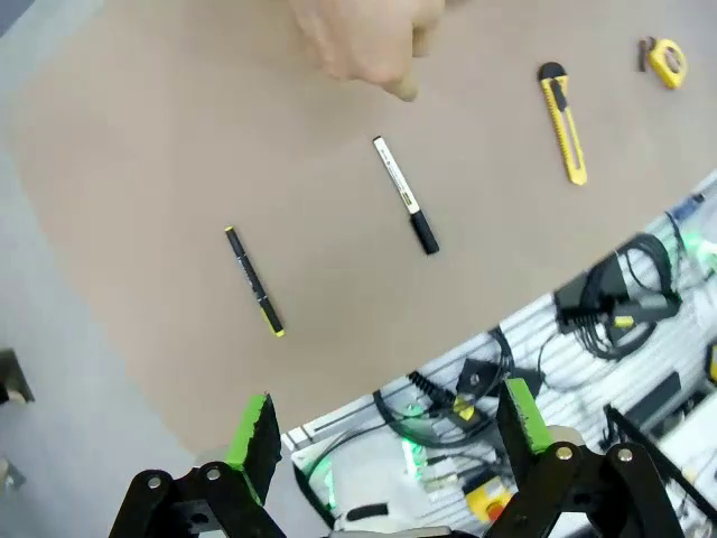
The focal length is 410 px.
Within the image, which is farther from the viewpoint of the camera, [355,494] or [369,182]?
[355,494]

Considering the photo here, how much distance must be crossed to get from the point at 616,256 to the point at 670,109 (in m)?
0.267

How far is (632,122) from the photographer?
1.341ft

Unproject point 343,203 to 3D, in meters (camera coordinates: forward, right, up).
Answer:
(0.425, -0.015, 0.074)

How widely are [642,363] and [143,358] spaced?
0.860m

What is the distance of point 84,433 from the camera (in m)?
1.511

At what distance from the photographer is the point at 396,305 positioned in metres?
0.453

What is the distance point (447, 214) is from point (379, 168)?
0.293 feet

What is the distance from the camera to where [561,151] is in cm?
41.7

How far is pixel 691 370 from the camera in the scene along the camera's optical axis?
0.657 metres

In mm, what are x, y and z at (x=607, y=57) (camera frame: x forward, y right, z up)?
(389, 315, 271)

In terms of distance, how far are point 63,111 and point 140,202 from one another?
17.4 centimetres

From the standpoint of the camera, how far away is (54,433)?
1.519 metres

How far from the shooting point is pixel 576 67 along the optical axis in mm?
393

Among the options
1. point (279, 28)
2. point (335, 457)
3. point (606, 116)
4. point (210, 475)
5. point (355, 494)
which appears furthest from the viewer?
point (335, 457)

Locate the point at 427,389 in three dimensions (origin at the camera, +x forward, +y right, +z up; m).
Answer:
(0.621, 0.112, -0.185)

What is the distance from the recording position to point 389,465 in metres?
0.570

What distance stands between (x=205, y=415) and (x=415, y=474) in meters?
0.326

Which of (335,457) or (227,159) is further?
(335,457)

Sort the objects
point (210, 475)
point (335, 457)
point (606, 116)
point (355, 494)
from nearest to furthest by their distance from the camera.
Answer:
point (210, 475) → point (606, 116) → point (355, 494) → point (335, 457)

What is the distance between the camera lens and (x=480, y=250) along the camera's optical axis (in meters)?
0.441

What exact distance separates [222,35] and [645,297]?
74.3cm
